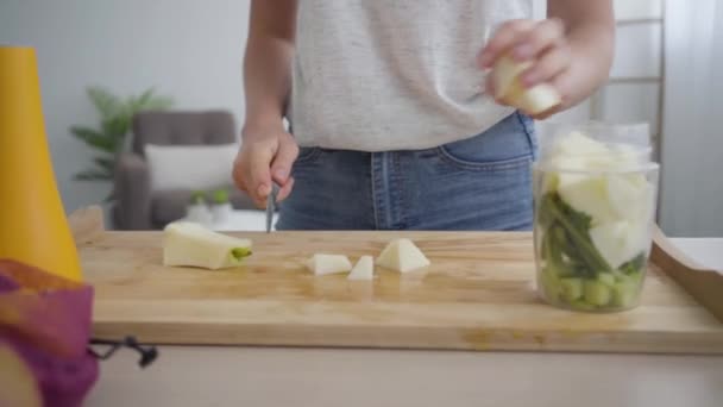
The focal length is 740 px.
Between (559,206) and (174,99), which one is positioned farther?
(174,99)

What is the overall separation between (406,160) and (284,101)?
0.84 ft

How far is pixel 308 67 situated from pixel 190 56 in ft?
13.4

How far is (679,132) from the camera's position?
3.44m

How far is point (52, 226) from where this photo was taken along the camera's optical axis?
0.70 m

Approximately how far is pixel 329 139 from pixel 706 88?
2.84 metres

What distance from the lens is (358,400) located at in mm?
561

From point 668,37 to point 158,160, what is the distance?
2871mm

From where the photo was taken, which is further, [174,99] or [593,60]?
[174,99]

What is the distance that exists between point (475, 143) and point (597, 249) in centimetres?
38

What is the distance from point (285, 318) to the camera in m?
0.68

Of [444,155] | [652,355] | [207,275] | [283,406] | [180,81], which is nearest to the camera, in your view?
[283,406]

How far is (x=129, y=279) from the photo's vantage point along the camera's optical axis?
0.84 meters

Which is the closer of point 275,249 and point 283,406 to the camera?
point 283,406

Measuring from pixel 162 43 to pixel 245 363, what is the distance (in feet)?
15.2

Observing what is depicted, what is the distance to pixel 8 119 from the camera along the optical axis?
676 mm

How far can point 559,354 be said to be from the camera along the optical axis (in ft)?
2.13

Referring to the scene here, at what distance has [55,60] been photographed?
4.99m

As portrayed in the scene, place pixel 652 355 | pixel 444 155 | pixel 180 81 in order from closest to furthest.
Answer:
pixel 652 355 → pixel 444 155 → pixel 180 81

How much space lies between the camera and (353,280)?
82cm

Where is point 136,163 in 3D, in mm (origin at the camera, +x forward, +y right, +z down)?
(4246, -1287, -227)

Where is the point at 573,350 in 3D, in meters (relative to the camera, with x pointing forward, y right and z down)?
(0.65, 0.19, 0.13)

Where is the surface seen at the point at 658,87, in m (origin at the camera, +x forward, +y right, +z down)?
(3.62, 1.44, -0.56)
